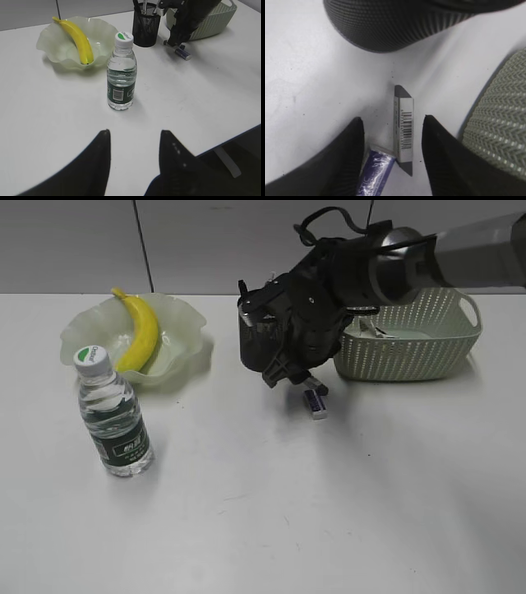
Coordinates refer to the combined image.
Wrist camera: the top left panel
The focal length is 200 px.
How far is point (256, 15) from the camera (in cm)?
82.2
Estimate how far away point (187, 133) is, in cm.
40.8
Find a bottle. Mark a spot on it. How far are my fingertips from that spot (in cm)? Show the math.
Where the fingertips would meet: pixel (135, 149), depth ≈ 12.0 cm
Bottle: pixel (121, 73), depth ≈ 35.8 cm
Ahead = object depth - fingertip depth = 35.8 - 12.0 = 23.8 cm
Right of the fingertips ≈ -1.9 cm
Down from the fingertips ≈ -6.5 cm
Distance = √(ahead² + right² + down²) = √(23.8² + (-1.9)² + (-6.5)²) = 24.7 cm
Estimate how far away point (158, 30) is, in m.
0.68
